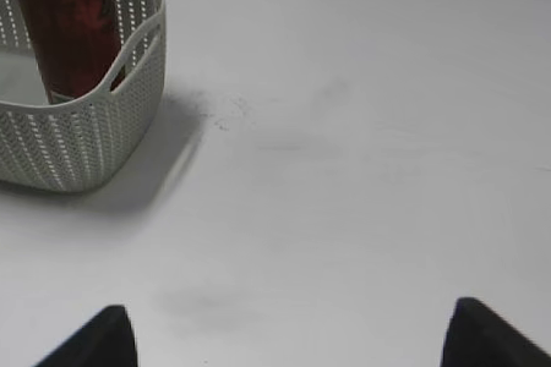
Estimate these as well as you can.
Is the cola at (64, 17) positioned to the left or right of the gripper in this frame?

Left.

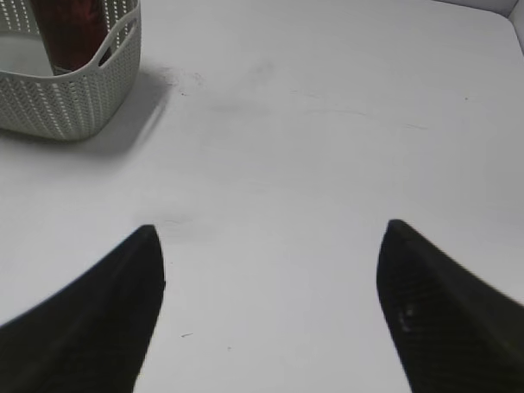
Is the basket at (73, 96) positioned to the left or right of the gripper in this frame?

Left.

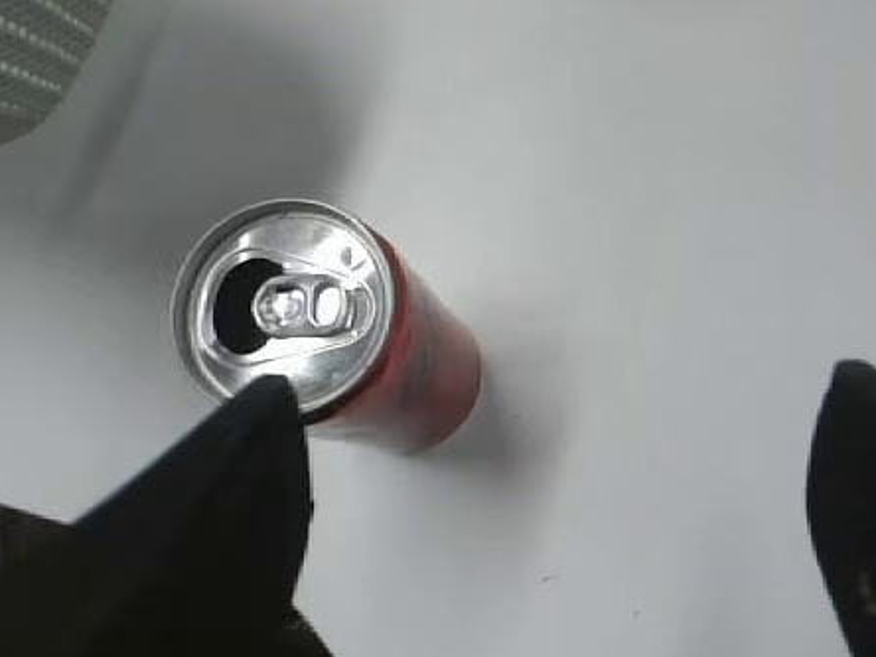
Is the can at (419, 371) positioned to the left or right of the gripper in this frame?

Left.

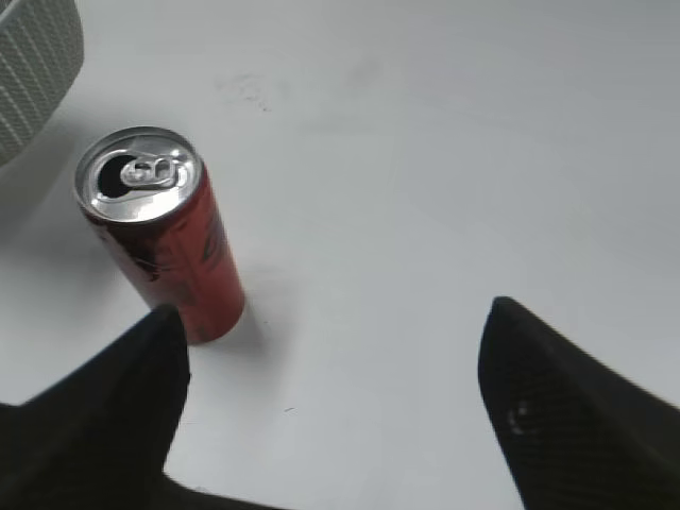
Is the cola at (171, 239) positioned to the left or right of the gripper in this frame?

Left.

